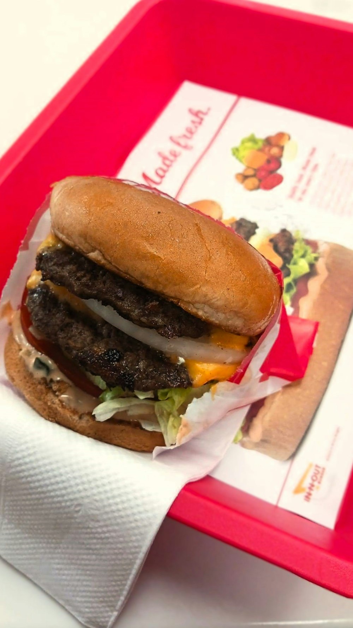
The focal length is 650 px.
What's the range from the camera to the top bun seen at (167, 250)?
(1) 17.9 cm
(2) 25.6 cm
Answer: 2
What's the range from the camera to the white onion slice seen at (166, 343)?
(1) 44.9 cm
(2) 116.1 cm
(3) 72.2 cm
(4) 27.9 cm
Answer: 4
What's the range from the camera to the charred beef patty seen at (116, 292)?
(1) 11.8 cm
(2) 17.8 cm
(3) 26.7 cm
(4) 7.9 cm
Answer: 3
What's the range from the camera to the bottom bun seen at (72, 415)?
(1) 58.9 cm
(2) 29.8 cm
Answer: 2
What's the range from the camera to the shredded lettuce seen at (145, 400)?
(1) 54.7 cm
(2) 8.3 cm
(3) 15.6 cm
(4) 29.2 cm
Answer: 4
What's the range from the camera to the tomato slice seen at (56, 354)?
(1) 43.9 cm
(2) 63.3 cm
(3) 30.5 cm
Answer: 3
